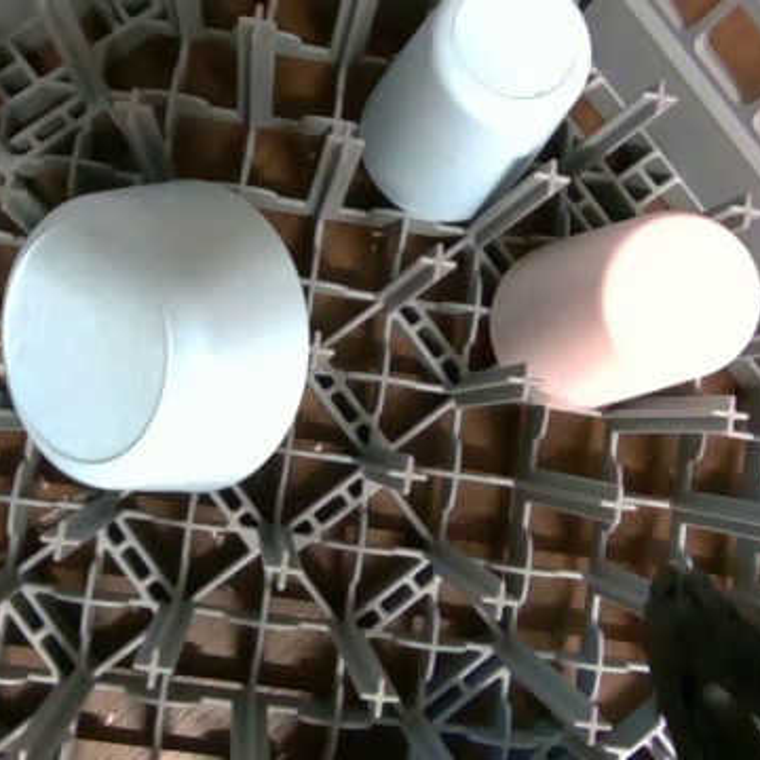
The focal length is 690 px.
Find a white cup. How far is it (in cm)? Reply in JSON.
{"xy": [155, 307], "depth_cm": 20.6}
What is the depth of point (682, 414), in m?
0.264
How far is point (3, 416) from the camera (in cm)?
29.8
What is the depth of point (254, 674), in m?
0.308
